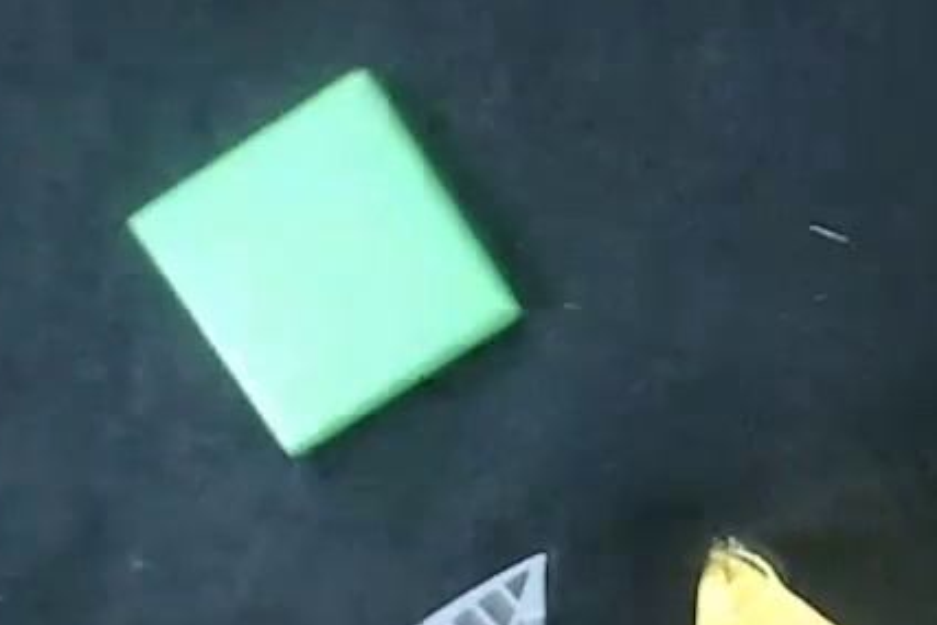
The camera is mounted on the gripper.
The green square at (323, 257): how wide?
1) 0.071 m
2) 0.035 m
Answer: 2
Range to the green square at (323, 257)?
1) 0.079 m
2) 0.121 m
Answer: 2
